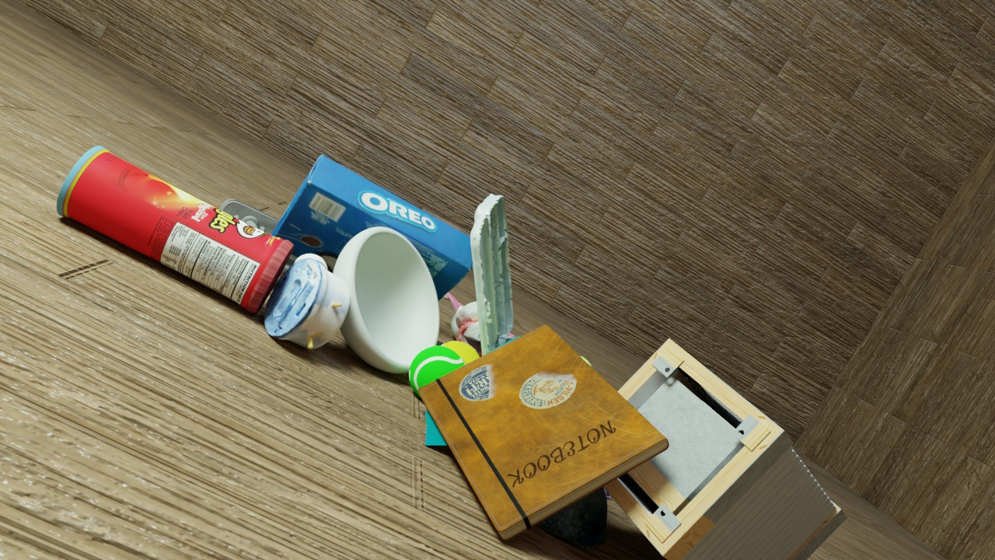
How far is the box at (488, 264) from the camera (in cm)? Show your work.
Opposite edges: (485, 198), (496, 348)
True span ≈ 19.9 cm
Span in pixels = √((496 − 485)² + (348 − 198)²) = 150 px
Focal length ≈ 710 px
Distance from the camera = focal length × true span / span in pixels = 710 × 19.9 / 150 = 94.2 cm
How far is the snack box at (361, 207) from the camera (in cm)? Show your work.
Opposite edges: (294, 195), (457, 284)
True span ≈ 25.2 cm
Span in pixels = √((457 − 294)² + (284 − 195)²) = 186 px
Distance from the camera = focal length × true span / span in pixels = 710 × 25.2 / 186 = 96.2 cm
